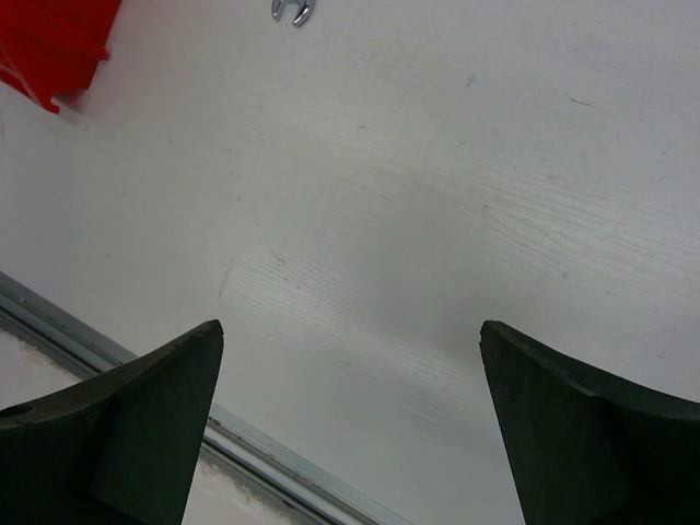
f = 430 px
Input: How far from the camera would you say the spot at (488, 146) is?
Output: 10.0 in
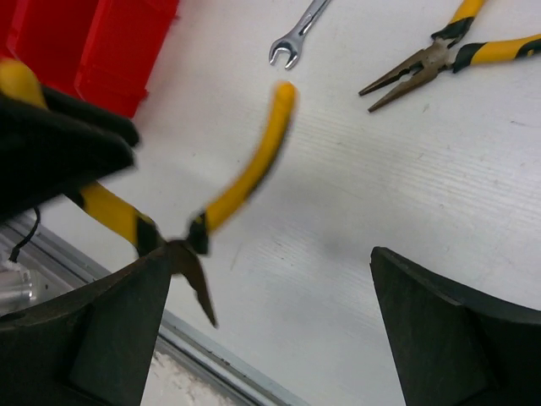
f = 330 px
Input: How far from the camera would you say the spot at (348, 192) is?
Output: 11.0 in
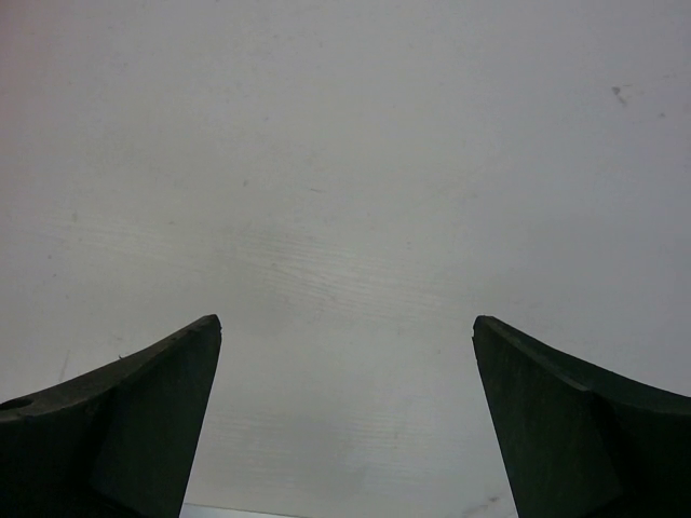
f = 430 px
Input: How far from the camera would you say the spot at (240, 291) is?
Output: 14.5 in
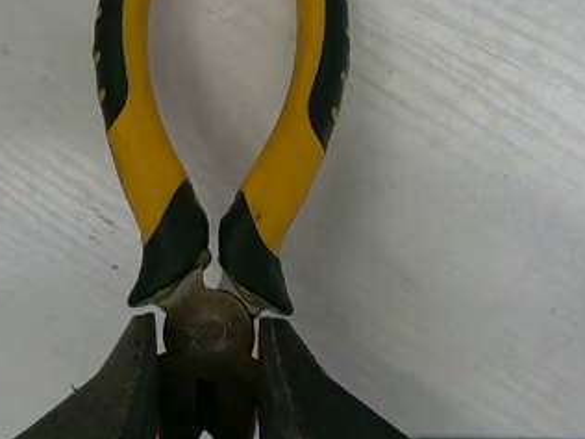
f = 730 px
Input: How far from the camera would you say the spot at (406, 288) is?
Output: 7.5 in
